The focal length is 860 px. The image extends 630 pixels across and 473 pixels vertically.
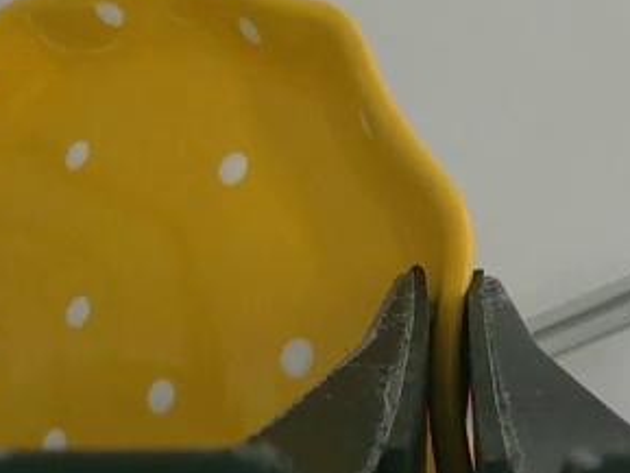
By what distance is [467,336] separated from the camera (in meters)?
0.12

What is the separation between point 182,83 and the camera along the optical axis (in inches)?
8.09

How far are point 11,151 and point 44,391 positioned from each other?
61 millimetres

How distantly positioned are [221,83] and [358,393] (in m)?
0.12

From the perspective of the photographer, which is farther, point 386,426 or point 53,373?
point 53,373

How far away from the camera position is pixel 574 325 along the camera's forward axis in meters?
0.62

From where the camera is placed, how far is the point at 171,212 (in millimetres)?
201

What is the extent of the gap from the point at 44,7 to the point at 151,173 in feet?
0.16

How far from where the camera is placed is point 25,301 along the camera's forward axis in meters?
0.21

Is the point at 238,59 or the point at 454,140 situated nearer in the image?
the point at 238,59

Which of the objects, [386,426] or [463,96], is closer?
[386,426]

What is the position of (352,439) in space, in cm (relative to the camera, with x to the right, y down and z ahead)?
(0.4, 1.9, 8.2)

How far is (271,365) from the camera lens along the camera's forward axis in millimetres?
177

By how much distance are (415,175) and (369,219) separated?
0.02 m

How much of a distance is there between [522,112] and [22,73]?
21.6cm

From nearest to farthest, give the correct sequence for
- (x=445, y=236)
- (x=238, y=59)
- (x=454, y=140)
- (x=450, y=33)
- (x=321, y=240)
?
(x=445, y=236)
(x=321, y=240)
(x=238, y=59)
(x=450, y=33)
(x=454, y=140)

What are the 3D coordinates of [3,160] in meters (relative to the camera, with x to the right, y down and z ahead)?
(-0.076, -0.019, 0.226)

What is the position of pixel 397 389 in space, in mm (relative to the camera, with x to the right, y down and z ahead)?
(9, 17, 95)

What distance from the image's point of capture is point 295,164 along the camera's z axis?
0.19 meters

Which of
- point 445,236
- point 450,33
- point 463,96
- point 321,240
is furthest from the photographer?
point 463,96

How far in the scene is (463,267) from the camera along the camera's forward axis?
5.43 inches

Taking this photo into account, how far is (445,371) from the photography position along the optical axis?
119 millimetres

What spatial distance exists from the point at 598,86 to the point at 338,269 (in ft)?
0.76
